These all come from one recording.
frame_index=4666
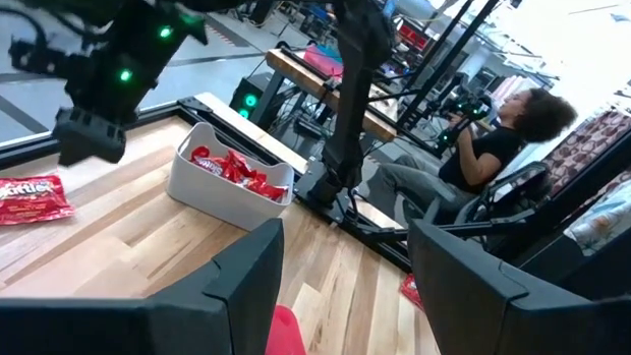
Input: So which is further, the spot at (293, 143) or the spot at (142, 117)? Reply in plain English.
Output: It would be the spot at (293, 143).
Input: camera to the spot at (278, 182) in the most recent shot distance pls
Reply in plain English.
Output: 0.63m or so.
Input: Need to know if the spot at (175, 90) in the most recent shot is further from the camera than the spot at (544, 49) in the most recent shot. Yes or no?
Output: no
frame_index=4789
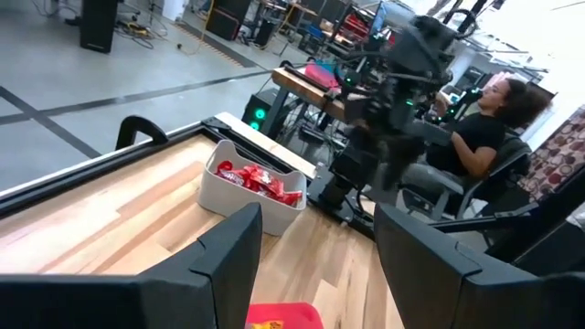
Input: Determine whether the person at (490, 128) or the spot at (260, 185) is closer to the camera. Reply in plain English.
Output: Looks like the spot at (260, 185).
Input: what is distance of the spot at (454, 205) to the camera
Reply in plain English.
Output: Approximately 1.79m.
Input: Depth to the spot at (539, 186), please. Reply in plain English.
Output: Around 2.93m.
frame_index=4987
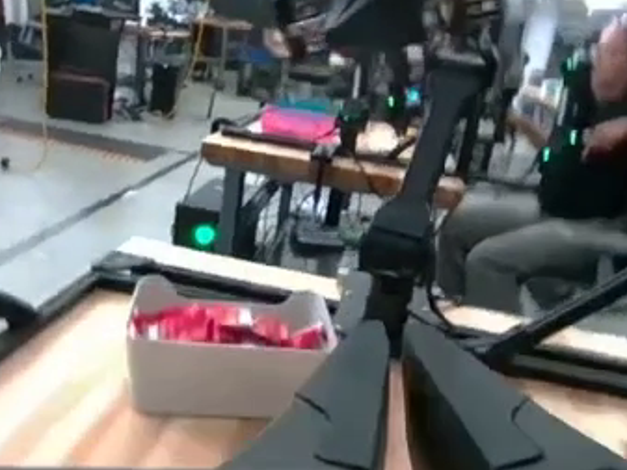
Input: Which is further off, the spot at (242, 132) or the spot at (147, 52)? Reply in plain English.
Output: It's the spot at (147, 52).
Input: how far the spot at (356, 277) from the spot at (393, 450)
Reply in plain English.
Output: About 0.35m, straight-line.
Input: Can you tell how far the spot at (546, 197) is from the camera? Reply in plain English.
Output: Depth: 1.99m.
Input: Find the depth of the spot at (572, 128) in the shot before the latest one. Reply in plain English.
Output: The spot at (572, 128) in the shot before the latest one sits about 3.02m away.
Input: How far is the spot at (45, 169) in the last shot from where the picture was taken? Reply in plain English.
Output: 4.09m or so.
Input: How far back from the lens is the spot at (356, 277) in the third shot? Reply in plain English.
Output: About 0.87m from the camera.
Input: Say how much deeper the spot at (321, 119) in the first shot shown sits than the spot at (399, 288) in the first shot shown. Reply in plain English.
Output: 2.22m.
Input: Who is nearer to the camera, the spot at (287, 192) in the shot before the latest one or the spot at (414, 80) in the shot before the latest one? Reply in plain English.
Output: It looks like the spot at (414, 80) in the shot before the latest one is nearer.
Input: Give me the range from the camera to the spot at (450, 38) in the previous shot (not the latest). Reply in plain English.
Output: Its depth is about 0.41m.
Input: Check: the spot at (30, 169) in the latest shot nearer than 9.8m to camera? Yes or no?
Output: yes
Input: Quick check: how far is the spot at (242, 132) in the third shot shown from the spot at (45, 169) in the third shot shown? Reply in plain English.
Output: My estimate is 2.65m.
